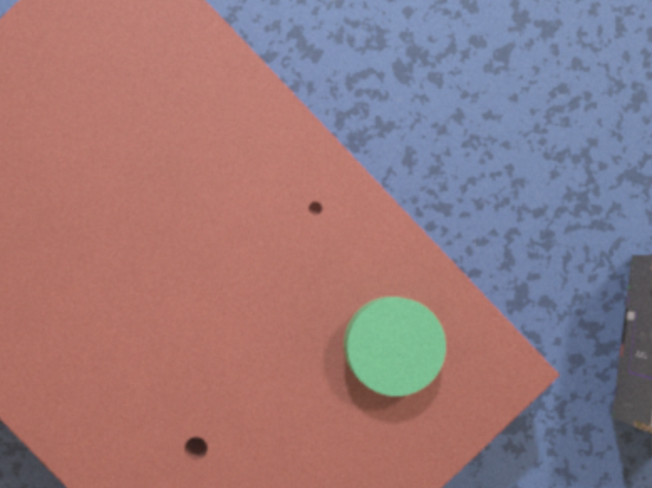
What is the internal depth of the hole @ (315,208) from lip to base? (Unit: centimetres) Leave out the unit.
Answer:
0.4
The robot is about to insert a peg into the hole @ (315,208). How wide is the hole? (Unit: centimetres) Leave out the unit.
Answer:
0.5
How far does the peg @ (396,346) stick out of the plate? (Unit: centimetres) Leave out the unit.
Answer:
1.0
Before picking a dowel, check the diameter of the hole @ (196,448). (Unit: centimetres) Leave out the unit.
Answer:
0.8
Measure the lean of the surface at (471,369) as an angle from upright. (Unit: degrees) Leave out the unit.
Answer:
90
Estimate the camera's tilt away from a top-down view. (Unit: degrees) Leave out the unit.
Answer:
6
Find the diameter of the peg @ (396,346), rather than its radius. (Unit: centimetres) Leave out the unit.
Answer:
3.2
